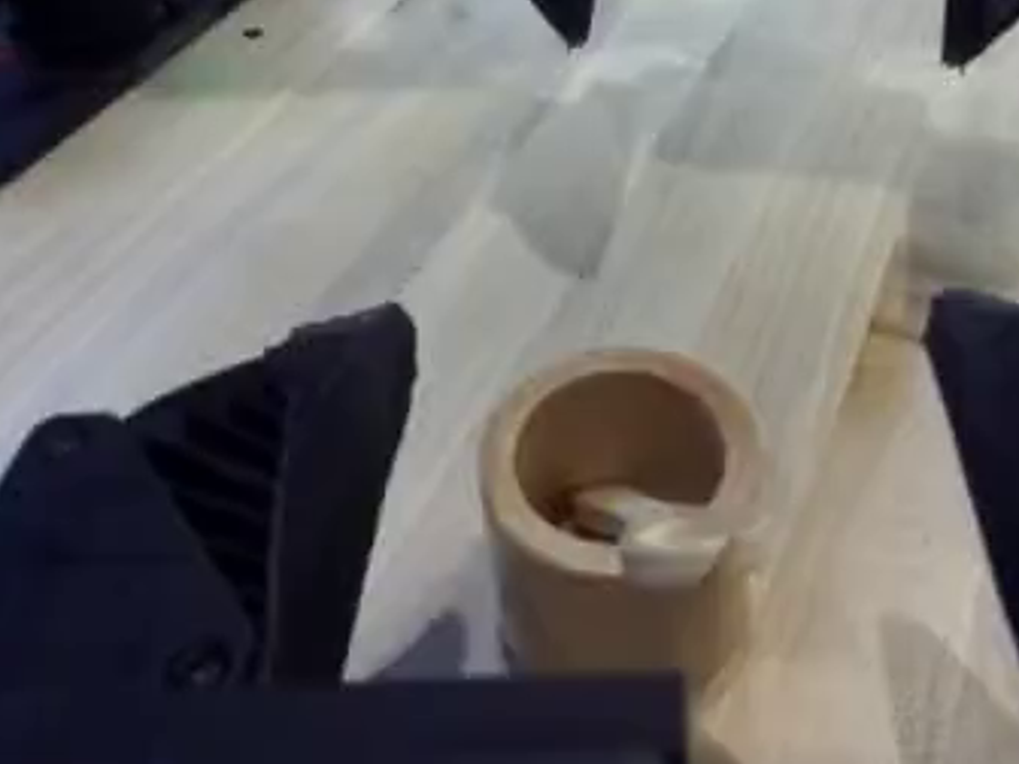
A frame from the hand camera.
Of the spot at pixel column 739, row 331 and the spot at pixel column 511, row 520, the spot at pixel column 511, row 520 is higher.
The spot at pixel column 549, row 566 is 5.6 centimeters above the table.
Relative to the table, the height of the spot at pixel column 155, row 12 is 1.8 centimeters.
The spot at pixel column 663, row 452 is 3.7 centimeters above the table.
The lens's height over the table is 24.3 centimeters.
